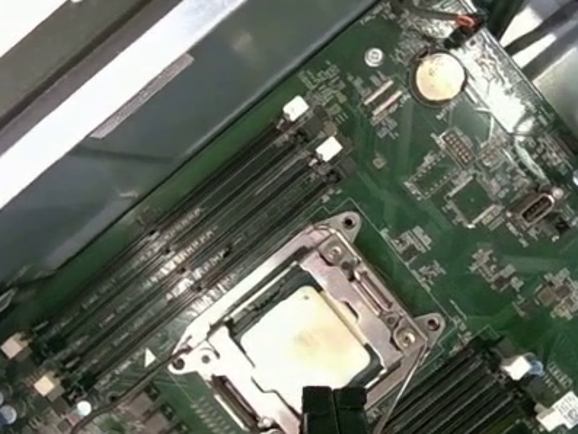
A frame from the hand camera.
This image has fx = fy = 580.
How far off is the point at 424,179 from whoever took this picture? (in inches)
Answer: 9.5
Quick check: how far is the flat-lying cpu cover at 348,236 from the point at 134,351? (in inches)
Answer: 4.0
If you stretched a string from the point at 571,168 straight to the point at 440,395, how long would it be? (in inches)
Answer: 4.3
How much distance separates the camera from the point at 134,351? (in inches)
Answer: 9.7
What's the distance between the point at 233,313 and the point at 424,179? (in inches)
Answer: 3.8
